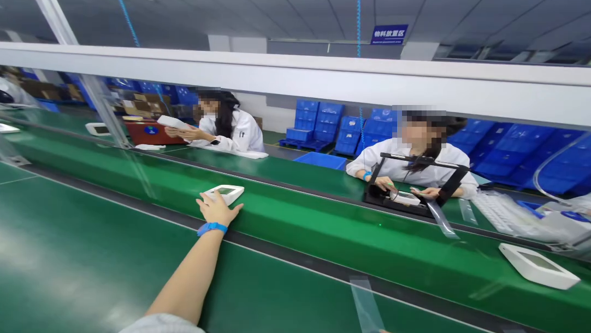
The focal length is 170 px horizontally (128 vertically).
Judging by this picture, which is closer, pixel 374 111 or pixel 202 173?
pixel 202 173

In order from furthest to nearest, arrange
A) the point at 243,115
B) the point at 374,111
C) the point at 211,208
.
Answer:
the point at 374,111 > the point at 243,115 > the point at 211,208

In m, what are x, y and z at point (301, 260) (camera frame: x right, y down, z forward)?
(0.014, 0.300, 0.386)

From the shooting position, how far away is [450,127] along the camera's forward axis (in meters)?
0.639

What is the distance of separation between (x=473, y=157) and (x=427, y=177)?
376.4cm

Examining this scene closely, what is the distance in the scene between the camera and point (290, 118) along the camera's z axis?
4525 mm

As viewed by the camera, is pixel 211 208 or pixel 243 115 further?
pixel 243 115

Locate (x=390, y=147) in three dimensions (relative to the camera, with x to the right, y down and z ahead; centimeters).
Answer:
(48.5, -12.6, 83.3)

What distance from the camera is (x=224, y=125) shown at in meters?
1.114

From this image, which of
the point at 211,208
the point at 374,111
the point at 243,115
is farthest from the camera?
the point at 374,111

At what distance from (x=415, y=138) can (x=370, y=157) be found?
0.875ft

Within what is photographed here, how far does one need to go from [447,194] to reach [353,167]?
43.7cm

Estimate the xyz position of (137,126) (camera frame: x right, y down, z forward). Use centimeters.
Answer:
(-90.7, -29.7, 111.8)

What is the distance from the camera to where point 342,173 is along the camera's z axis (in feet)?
3.303

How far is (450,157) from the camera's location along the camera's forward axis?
734 millimetres

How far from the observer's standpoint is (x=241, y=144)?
1.140 m

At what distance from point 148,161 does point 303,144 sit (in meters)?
3.006

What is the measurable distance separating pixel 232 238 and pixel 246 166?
32.67 inches

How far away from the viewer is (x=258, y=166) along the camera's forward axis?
1224mm

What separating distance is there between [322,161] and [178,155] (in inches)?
47.74

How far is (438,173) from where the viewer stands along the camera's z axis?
0.795 meters

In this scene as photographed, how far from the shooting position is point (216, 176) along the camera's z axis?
119.3 centimetres

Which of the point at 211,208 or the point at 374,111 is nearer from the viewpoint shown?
the point at 211,208
